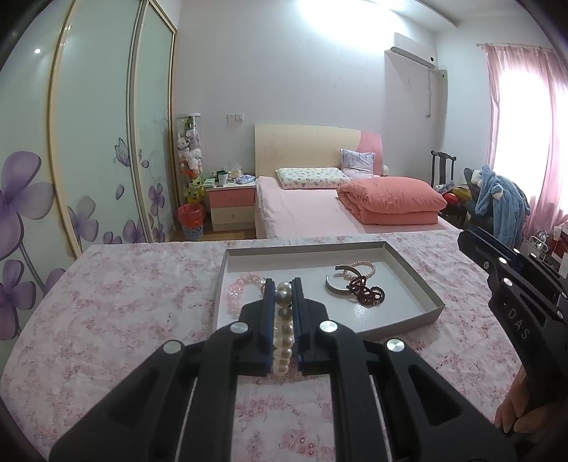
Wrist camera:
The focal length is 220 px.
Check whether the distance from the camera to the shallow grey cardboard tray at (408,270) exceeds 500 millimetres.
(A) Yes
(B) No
B

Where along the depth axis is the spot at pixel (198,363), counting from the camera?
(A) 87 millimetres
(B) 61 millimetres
B

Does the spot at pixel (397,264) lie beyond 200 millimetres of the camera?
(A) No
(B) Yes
B

